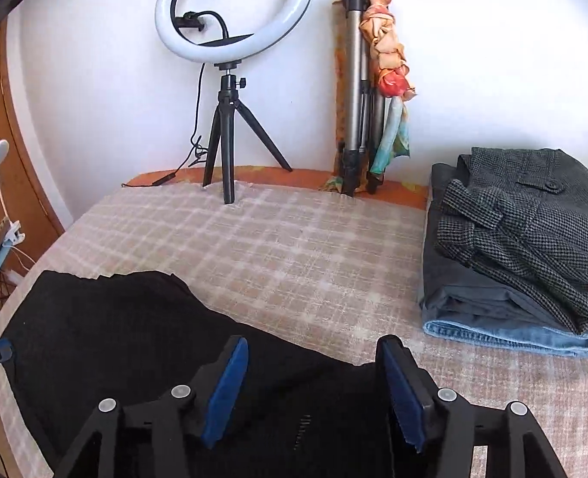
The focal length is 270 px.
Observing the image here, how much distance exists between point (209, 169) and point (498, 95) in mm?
472

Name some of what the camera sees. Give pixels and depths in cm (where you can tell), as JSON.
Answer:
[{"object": "small black tripod", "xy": [229, 145], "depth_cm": 37.8}, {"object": "ring light", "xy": [234, 17]}, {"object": "patterned orange scarf", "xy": [386, 50], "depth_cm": 24.1}, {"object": "folded silver tripod", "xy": [356, 101], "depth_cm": 29.4}, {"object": "white wall", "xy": [479, 58]}]

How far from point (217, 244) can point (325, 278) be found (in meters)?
0.15

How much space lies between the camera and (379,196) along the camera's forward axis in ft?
1.22

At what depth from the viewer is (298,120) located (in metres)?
0.42

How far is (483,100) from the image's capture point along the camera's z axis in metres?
0.26

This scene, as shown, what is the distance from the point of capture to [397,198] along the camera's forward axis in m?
0.36

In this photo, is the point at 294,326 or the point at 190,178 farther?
the point at 190,178

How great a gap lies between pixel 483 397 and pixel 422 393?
0.473 ft

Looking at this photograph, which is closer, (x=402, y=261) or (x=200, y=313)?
(x=200, y=313)

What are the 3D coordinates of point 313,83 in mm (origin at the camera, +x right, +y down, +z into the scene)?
(27, -247, 367)

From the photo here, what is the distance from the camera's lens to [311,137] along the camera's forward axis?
430 mm

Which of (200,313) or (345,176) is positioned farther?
(345,176)

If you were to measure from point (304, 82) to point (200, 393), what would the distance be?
16.83 inches

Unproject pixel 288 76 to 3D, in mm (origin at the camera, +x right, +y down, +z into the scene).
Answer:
(-13, -267, 374)

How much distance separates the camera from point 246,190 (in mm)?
421

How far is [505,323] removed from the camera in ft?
0.50

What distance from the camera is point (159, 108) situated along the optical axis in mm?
516
